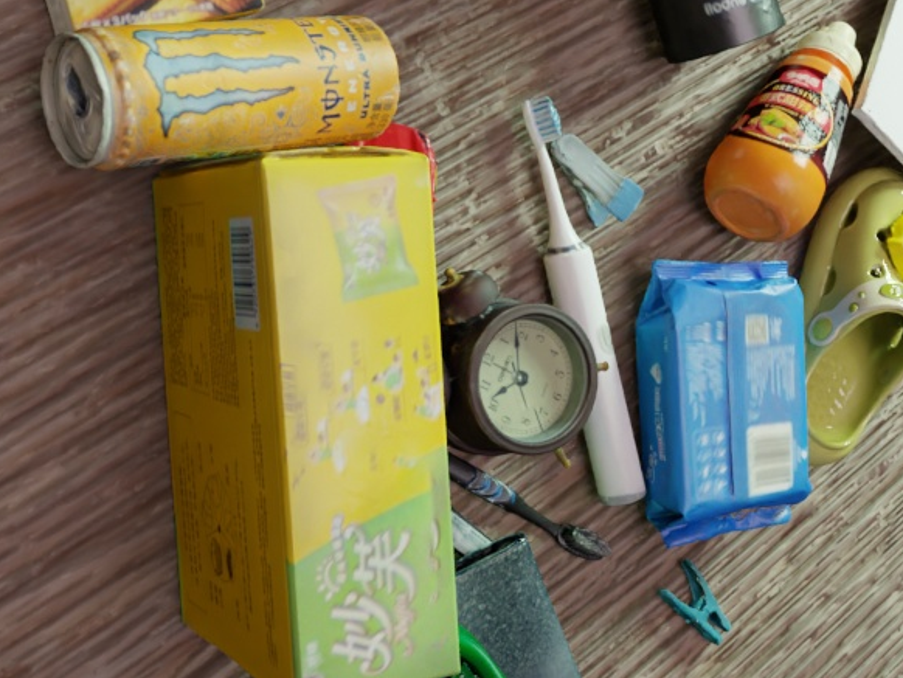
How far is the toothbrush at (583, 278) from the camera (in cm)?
75.5
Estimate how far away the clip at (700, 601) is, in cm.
81.5
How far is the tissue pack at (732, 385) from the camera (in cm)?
79.2
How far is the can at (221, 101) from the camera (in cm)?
61.4
